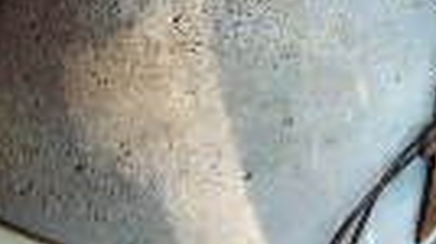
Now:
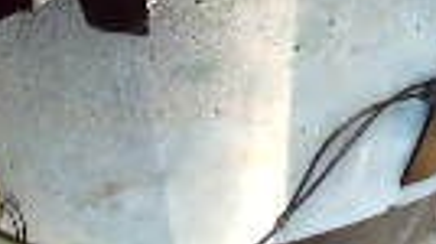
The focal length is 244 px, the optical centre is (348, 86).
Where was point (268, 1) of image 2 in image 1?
[187, 130]
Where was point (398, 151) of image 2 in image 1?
[407, 213]
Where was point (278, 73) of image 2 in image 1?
[234, 215]
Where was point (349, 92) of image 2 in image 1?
[336, 192]
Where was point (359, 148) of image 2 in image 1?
[364, 237]
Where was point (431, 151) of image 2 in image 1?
out of view
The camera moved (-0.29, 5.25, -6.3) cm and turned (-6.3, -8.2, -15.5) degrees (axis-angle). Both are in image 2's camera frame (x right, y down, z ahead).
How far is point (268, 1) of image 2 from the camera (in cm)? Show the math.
Same point in image 1: (187, 130)
Lens distortion: too large to triangulate
Estimated depth ~ 17.2 cm
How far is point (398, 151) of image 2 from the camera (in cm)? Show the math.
Same point in image 1: (407, 213)
Lens distortion: too large to triangulate
Estimated depth ~ 34.6 cm
